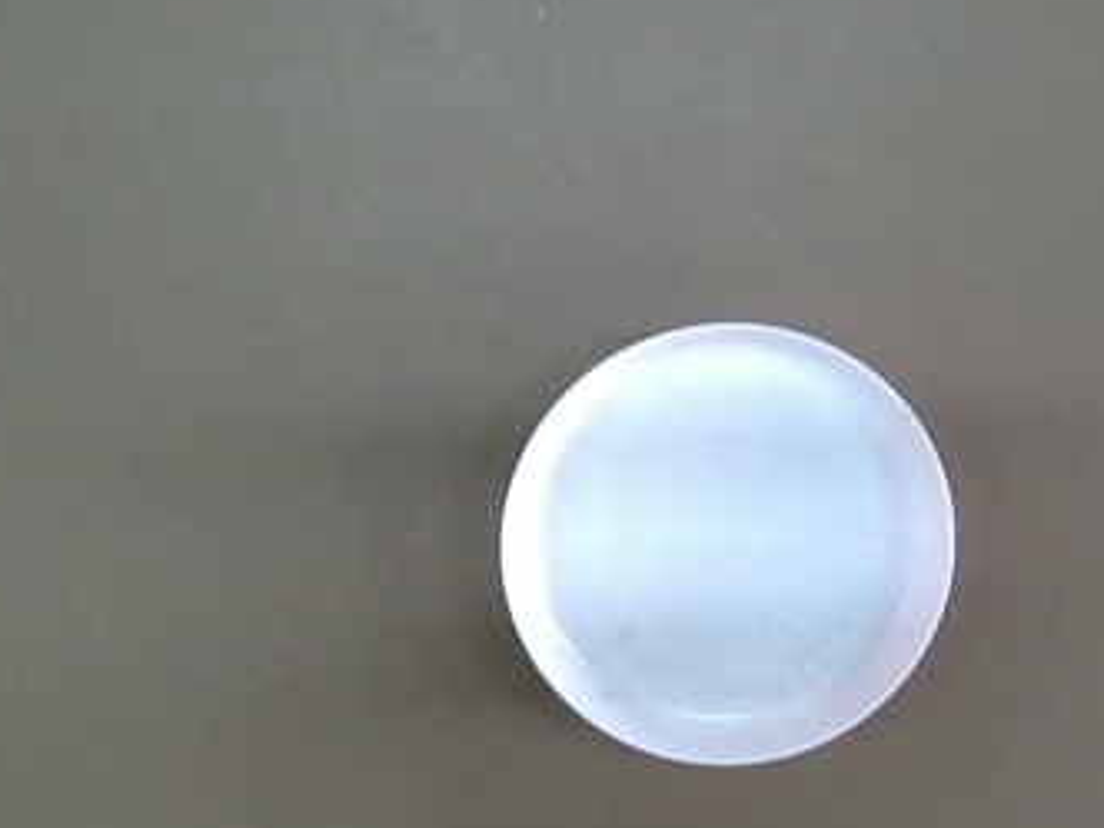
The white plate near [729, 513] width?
0.184 meters

